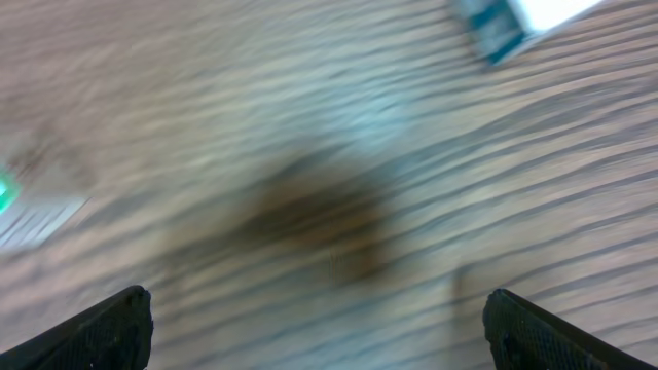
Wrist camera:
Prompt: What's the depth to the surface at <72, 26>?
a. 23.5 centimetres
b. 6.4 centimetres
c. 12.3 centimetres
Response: c

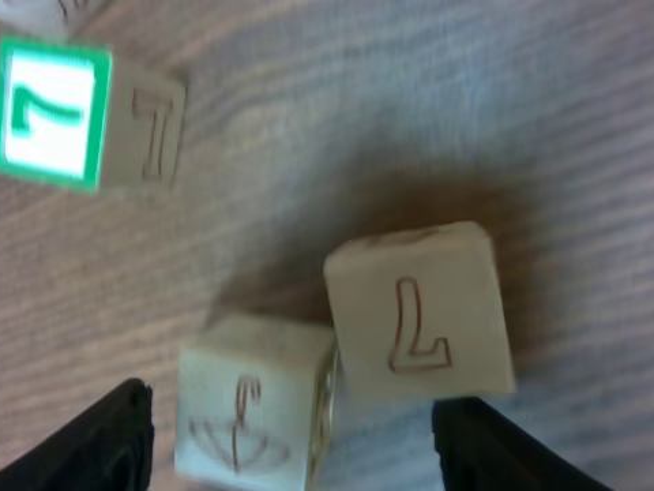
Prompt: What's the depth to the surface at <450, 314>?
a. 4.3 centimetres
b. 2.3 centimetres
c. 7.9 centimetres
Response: c

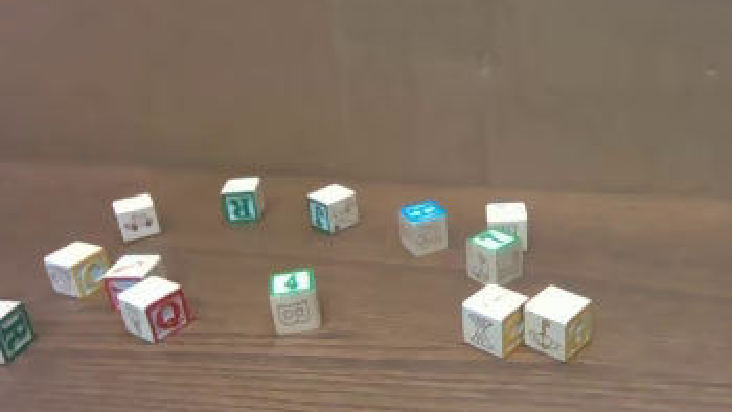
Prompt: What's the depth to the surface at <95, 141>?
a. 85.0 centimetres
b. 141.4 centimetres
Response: a

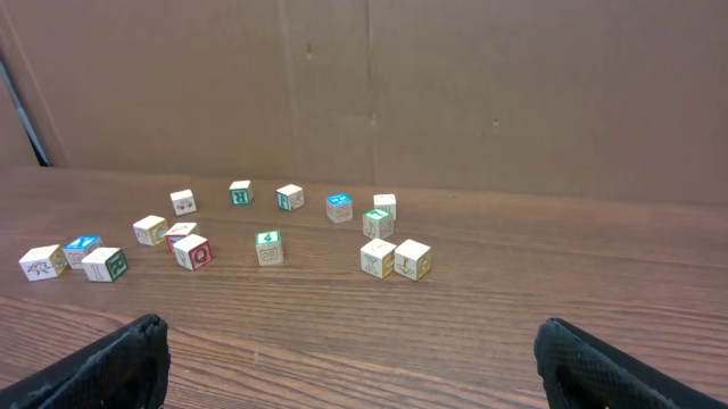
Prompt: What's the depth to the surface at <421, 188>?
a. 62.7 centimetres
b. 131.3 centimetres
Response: a

